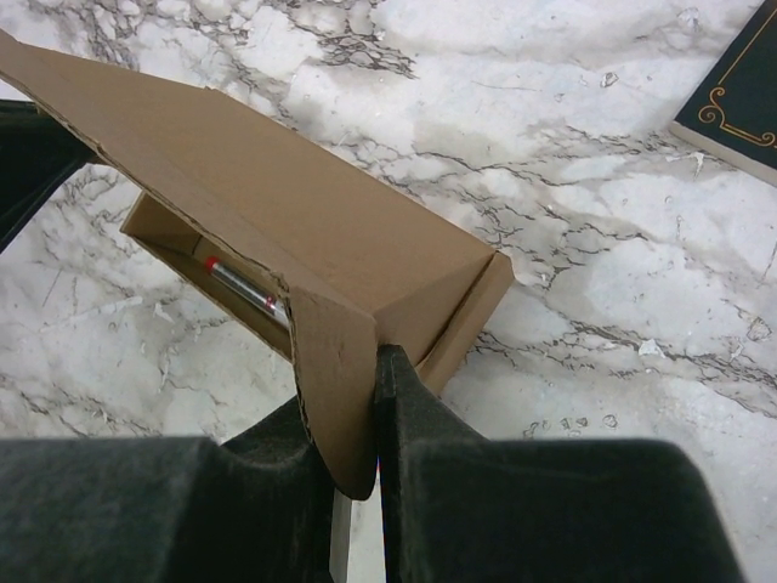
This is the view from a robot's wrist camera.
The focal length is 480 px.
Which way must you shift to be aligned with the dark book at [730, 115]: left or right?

right

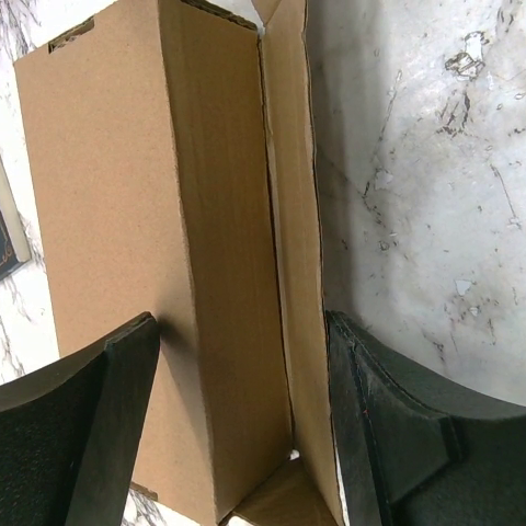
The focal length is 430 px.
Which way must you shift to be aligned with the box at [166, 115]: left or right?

left

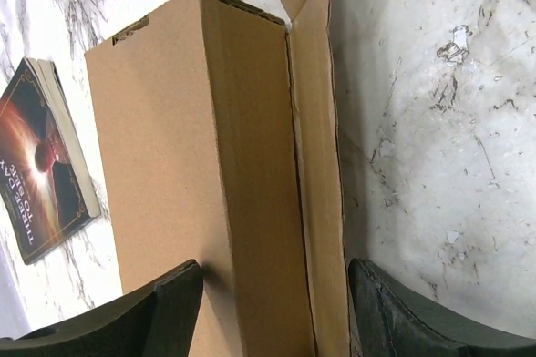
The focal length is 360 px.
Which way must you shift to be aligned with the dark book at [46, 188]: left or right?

left

